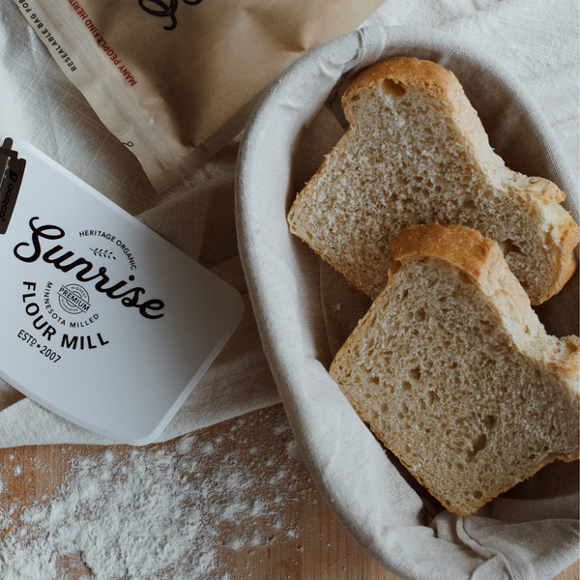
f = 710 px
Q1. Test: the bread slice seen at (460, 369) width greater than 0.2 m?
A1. no

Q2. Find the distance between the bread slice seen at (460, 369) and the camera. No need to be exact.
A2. Its depth is about 0.30 m.

